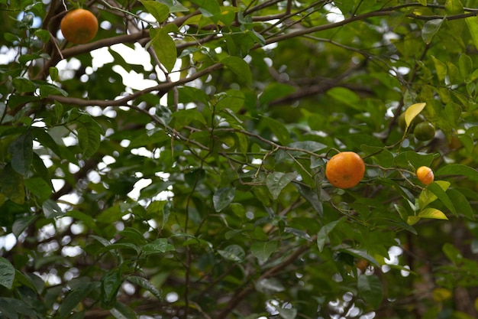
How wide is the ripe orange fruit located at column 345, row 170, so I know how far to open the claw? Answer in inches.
2.4 in

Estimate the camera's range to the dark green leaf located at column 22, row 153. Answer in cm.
157.0 cm

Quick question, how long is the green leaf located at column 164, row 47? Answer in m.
0.068 m

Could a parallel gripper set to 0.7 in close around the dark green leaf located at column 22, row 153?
No

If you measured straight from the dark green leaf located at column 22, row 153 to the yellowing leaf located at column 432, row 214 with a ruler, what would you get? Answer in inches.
26.5 in

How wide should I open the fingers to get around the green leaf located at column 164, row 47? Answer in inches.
1.4 in

